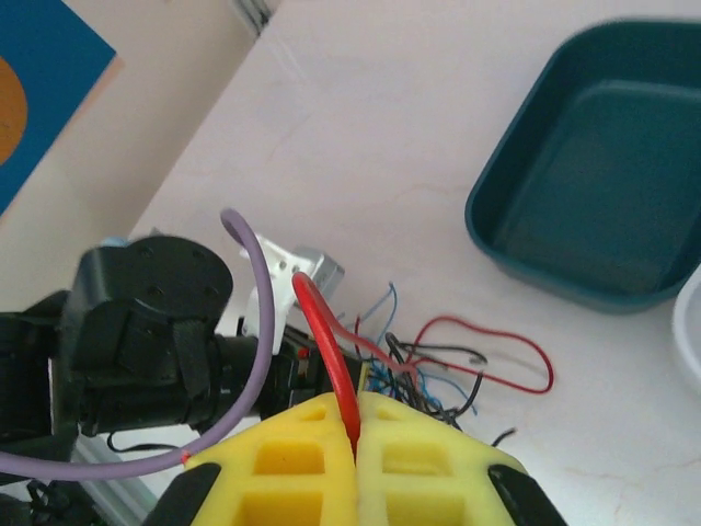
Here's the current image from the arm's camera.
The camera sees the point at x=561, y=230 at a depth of 37.2cm.
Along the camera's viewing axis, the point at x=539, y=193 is 39.4cm out.
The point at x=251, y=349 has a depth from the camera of 28.7cm.
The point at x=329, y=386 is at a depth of 29.8cm.
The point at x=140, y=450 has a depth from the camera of 46.1cm.
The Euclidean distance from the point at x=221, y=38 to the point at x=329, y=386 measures 68.6cm.
